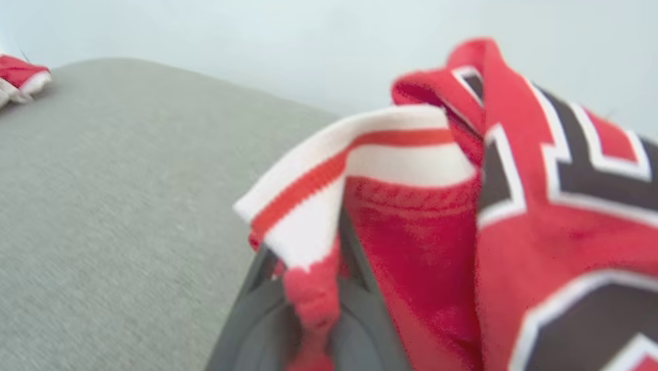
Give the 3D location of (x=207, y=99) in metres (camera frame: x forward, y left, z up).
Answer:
(0.418, 0.106, 0.075)

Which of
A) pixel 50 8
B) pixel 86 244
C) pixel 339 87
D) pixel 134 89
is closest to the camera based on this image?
pixel 86 244

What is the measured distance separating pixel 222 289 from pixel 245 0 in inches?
18.78

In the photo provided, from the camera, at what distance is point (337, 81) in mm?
597

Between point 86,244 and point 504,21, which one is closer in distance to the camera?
point 86,244

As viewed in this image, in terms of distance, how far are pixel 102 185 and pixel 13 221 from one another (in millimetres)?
55

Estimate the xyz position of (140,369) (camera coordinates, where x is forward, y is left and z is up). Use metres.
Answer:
(0.202, 0.082, -0.080)

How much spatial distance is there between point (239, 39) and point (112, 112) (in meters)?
0.287

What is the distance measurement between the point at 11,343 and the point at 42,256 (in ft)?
0.183

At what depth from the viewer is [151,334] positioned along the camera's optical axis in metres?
0.216

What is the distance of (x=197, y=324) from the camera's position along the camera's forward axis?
0.219 metres

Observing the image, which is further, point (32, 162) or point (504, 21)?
point (504, 21)

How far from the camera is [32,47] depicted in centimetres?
92.6

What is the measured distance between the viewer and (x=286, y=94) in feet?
2.130

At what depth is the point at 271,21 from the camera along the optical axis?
1.987ft

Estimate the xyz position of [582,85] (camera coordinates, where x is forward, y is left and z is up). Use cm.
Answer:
(45.5, -24.1, 9.5)

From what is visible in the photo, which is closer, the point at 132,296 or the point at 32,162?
the point at 132,296

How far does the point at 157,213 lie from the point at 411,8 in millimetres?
356

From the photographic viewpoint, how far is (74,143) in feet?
1.171

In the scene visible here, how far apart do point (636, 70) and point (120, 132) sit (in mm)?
444

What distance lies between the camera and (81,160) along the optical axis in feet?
1.107

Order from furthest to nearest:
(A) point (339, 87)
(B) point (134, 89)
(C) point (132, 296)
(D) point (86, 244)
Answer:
(A) point (339, 87), (B) point (134, 89), (D) point (86, 244), (C) point (132, 296)

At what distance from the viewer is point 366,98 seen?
1.921 feet
